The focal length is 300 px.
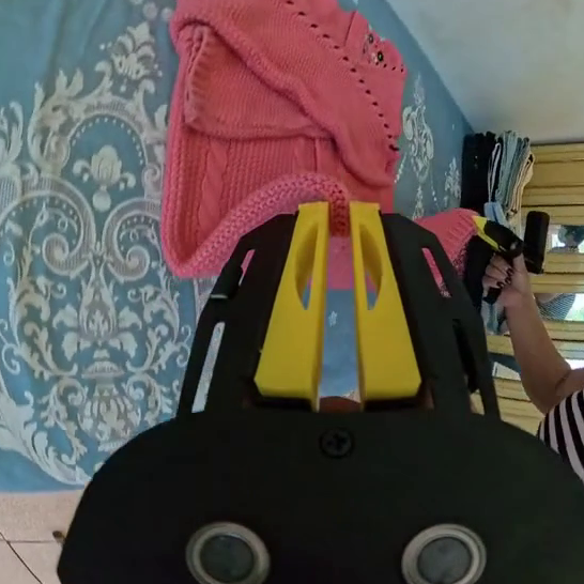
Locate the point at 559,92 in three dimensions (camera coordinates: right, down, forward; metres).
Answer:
(1.128, -0.777, 0.718)

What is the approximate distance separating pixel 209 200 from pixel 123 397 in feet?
0.794

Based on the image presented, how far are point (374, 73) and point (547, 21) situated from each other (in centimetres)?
66.6

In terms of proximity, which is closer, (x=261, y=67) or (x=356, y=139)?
(x=261, y=67)

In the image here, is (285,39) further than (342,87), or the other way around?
(342,87)

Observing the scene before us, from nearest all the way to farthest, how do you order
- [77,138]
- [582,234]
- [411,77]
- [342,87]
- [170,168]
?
[77,138], [170,168], [342,87], [411,77], [582,234]

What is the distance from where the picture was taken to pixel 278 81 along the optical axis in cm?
31.9

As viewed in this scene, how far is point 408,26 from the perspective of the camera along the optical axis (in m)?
0.620

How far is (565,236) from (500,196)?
2.619 ft

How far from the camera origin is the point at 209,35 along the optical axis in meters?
0.234

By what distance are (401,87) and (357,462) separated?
73.2 centimetres

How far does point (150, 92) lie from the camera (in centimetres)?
25.6

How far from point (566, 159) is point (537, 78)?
0.751 metres

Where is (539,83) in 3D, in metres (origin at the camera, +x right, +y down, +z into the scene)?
(0.998, -0.788, 0.720)

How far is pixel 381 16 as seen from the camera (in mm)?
512

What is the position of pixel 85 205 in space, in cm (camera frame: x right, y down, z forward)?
(-20.2, -6.9, 24.5)

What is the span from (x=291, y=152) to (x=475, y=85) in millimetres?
1066

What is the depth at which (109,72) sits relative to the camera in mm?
218

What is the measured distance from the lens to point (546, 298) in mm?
1414

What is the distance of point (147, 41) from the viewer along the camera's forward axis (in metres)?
0.229

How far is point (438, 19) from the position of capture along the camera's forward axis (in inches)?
22.17

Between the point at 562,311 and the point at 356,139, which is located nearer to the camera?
the point at 356,139

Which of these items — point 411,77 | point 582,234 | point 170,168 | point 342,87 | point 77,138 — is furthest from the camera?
point 582,234
